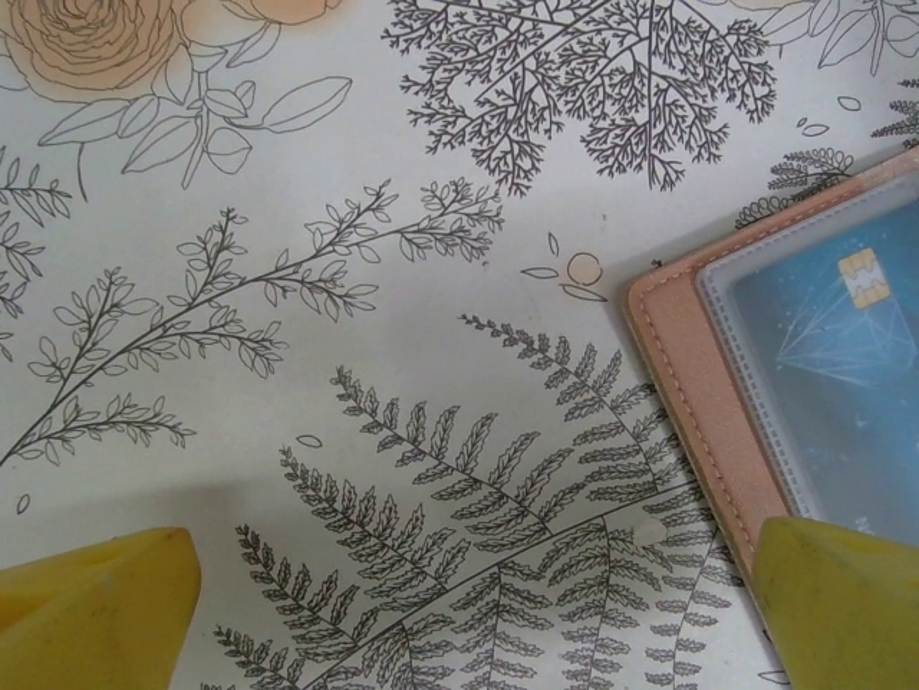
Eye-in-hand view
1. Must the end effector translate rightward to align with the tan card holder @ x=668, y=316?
Yep
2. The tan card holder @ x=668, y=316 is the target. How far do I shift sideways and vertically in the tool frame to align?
41 mm to the right, then 26 mm up
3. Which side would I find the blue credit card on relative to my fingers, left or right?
Right
